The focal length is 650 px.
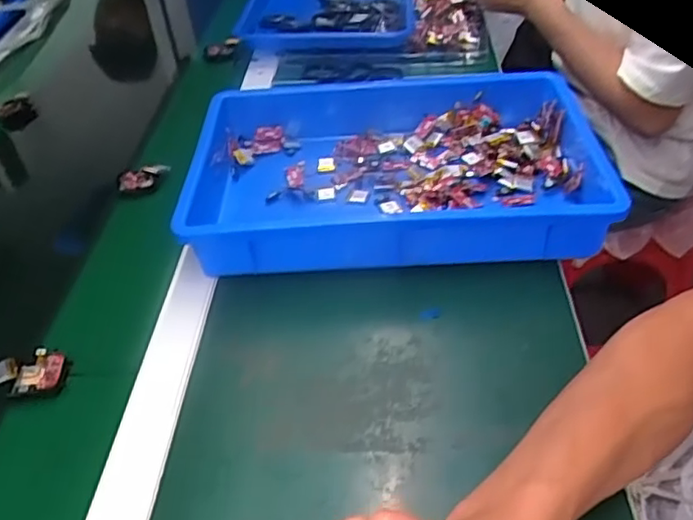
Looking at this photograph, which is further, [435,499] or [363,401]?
[363,401]

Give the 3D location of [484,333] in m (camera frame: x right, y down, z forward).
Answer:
(0.107, 0.057, 0.502)

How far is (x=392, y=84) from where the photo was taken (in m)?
0.701

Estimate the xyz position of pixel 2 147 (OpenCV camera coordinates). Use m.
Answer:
(-1.164, -0.380, 2.184)

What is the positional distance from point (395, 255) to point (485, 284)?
0.080 meters

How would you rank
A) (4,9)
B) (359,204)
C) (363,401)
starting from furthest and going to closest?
(4,9) → (359,204) → (363,401)

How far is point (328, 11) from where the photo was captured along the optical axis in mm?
970

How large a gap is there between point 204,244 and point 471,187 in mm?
256

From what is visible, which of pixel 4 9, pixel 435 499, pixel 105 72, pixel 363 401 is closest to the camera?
pixel 435 499

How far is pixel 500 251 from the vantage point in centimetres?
54.8

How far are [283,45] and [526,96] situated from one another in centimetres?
35.6

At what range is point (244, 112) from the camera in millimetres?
707

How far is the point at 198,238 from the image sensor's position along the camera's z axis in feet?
1.734

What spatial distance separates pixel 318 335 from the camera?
532 mm

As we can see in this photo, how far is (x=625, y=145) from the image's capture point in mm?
906

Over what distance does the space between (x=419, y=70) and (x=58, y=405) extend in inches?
23.59

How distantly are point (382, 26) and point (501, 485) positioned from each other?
2.325 ft

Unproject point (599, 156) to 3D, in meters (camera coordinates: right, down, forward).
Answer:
(0.248, -0.101, 0.635)

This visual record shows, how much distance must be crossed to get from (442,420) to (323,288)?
0.557 ft

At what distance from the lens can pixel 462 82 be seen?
0.697 metres

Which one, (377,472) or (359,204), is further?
(359,204)

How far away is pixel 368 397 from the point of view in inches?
18.27

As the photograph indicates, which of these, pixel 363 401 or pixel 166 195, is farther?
pixel 166 195
